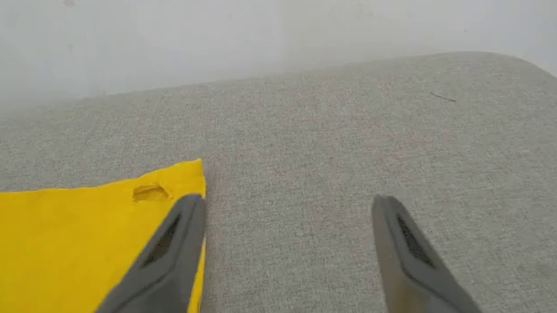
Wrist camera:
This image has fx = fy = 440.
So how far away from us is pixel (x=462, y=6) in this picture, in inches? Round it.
20 inches
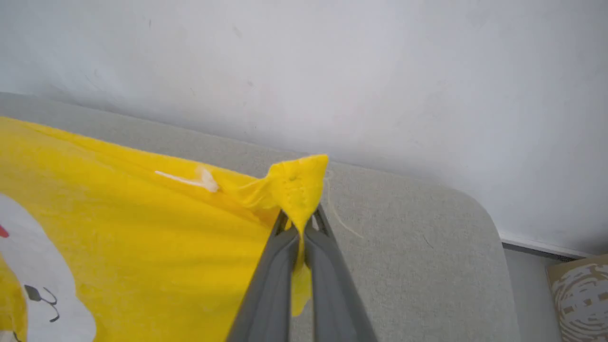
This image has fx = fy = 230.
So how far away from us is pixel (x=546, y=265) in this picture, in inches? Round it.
25 inches
